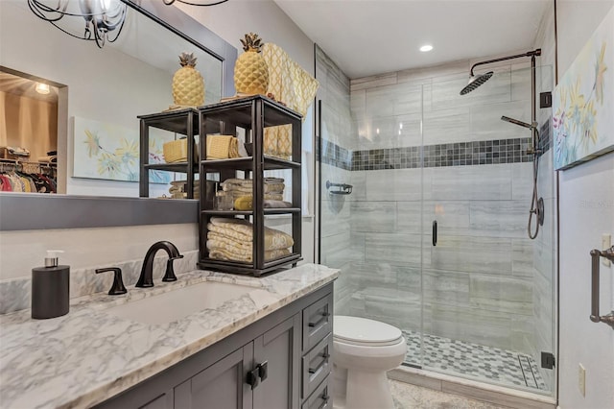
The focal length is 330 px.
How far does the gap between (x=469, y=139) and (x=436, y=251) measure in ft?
3.29

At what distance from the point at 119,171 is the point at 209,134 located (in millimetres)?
464

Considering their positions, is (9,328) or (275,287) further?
(275,287)

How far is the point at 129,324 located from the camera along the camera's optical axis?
804 mm

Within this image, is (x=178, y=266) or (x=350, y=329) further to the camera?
(x=350, y=329)

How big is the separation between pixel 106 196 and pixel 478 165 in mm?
2735

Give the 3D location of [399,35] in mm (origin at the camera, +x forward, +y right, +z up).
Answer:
(2535, 716, 1309)

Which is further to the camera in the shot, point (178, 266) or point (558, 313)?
point (558, 313)

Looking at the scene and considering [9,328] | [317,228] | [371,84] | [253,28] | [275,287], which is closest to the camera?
[9,328]

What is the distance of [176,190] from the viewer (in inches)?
56.3

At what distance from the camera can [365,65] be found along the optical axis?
3.11m

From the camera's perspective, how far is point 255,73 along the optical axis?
1.43 metres

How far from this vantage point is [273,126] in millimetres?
1697

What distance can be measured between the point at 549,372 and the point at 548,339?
207mm

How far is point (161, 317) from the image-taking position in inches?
44.8

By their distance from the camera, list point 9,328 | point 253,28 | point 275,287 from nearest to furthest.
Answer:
point 9,328 → point 275,287 → point 253,28

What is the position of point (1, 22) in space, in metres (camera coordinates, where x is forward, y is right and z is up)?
(0.89, -0.83, 0.49)

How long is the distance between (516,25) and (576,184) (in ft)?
4.82

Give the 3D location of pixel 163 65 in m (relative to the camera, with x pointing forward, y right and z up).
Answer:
(1.38, -0.60, 0.58)

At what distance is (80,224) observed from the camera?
1.04 metres

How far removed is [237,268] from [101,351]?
0.73 meters

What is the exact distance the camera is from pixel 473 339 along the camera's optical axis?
9.10ft

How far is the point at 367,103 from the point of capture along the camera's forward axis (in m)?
3.05
